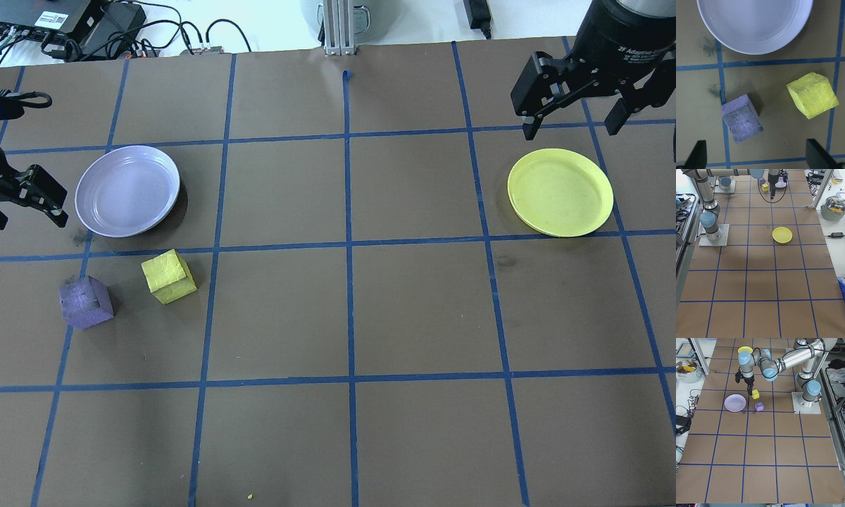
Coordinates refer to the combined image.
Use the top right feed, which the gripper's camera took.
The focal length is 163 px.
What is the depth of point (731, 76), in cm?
33.4
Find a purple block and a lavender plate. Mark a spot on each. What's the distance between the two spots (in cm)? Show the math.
Purple block: pixel (741, 118), depth ~ 29.5 cm
Lavender plate: pixel (755, 25), depth ~ 30.7 cm
Difference in the image plane ~ 17.5 cm
Depth difference = 30.7 - 29.5 = 1.2 cm
Straight-line distance = sqrt(difference in the image plane**2 + depth difference**2) = sqrt(17.5**2 + 1.2**2) = 17.5 cm
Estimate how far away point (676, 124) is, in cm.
35.5
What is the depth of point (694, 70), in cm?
32.7
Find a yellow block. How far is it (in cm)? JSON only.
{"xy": [812, 94], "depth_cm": 28.8}
